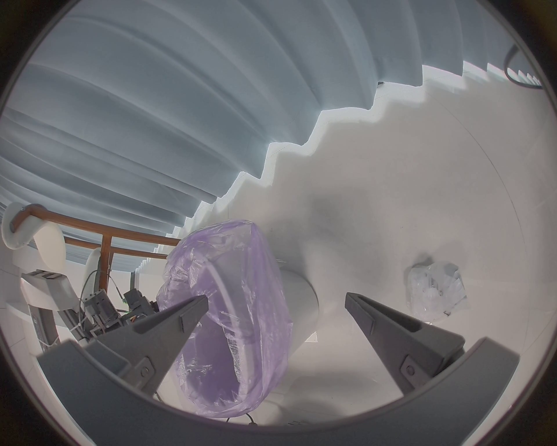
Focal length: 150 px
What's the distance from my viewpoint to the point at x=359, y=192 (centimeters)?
31.0 cm
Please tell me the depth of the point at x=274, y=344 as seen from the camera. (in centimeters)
12.5 cm
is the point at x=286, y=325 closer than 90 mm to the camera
No
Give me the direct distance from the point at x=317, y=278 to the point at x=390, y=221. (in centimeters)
19.7 cm
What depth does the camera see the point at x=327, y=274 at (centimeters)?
30.9 cm
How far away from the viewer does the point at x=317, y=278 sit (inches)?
12.6 in
